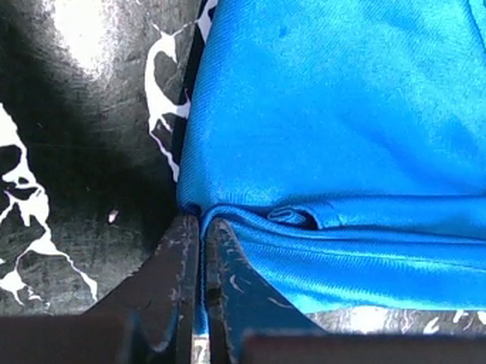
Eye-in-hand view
I need to move sideways to line up with the blue cloth at <428, 125>, and the move is 7 centimeters right.
The blue cloth at <428, 125> lies ahead of the gripper tips, along the gripper axis, by 4 centimeters.
